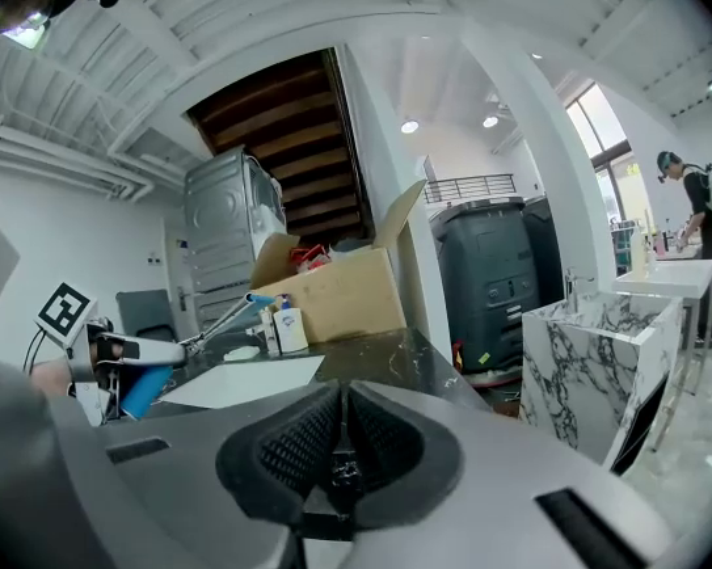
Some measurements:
Estimate, in the real 3D scene, the distance from point (357, 255) to point (449, 227). Straight line: 27.2 inches.
Which is the far one, point (329, 201) or point (357, 255)? Farther: point (329, 201)
How far into the scene is point (333, 362), counting from the camera? 20.3 inches or so.
Kindly provide the distance between point (466, 358) and point (205, 257). About 65.0 inches apart.
How far is point (314, 232) from point (329, 201)? ~20.0 inches
Depth to point (449, 227), please. Point (449, 227) sits about 41.3 inches away.
